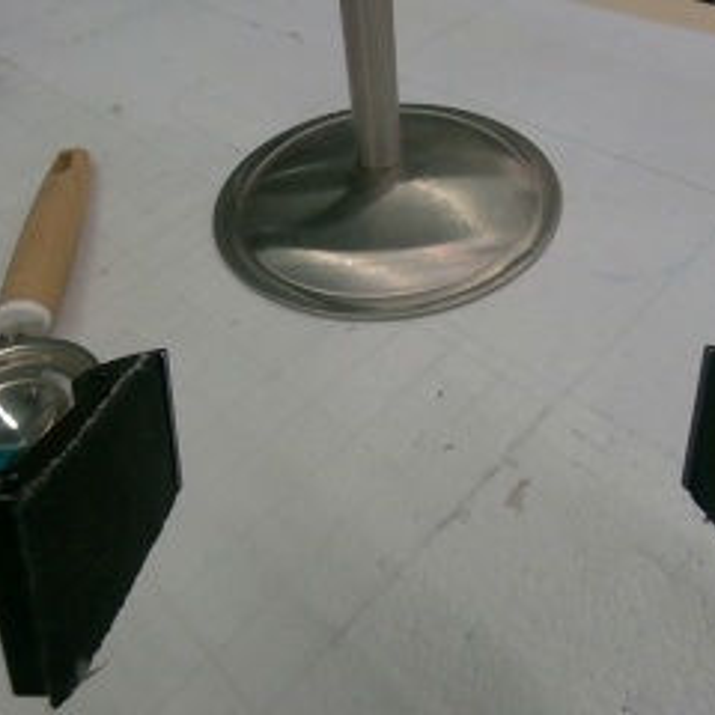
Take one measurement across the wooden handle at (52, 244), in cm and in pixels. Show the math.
Physical size ≈ 2.1 cm
Endpoints: (20, 235), (72, 251)
Apparent size = sqrt((72 - 20)^2 + (251 - 235)^2) = 54 px
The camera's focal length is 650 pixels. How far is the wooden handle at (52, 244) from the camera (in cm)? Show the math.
Depth = focal length * physical size / apparent size = 650 * 2.1 / 54 = 25.3 cm
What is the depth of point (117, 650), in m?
0.163
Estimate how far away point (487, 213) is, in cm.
25.4
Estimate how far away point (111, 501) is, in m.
0.079
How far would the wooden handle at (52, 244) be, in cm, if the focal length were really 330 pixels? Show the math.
Depth = focal length * physical size / apparent size = 330 * 2.1 / 54 = 12.8 cm
